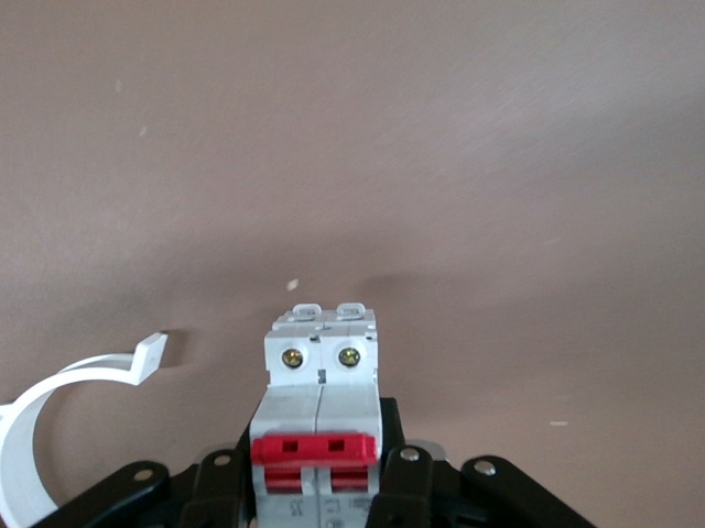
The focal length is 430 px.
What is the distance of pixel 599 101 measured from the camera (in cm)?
19.5

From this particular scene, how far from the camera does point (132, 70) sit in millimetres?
196

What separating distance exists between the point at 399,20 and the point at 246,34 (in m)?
0.07

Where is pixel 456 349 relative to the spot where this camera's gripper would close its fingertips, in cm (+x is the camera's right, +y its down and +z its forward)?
(6.2, -1.8, 5.1)

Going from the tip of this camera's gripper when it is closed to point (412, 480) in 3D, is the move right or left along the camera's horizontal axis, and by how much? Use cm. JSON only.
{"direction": "right", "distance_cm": 2.5}

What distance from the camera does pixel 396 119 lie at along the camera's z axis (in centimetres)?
19.8

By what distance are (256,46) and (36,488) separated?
256 millimetres

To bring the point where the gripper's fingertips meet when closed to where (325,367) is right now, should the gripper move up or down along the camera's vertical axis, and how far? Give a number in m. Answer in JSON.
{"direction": "up", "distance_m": 0.026}

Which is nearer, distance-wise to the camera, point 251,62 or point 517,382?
point 251,62

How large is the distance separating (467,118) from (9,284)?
0.788 ft

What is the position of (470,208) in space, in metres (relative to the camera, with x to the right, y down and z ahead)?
(0.055, -0.027, 0.203)

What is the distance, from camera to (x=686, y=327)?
8.28 inches

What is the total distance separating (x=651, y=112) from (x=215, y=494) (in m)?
0.23

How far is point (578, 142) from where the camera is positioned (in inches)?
7.78

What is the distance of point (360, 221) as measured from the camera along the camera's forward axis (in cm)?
20.5

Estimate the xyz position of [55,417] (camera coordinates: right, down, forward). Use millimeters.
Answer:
(-159, 81, 224)

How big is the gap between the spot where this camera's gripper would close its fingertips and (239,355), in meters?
0.07

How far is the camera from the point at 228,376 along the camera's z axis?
21.8cm

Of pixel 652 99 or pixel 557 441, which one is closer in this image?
pixel 652 99

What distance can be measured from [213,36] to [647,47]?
0.20 metres

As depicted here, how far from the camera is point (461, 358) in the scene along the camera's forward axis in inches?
8.47

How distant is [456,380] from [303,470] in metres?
0.12

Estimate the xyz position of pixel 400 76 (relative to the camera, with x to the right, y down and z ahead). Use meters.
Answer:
(0.021, -0.087, 0.195)

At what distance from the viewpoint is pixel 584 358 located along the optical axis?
0.21 m

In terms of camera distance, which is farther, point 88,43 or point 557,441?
point 557,441
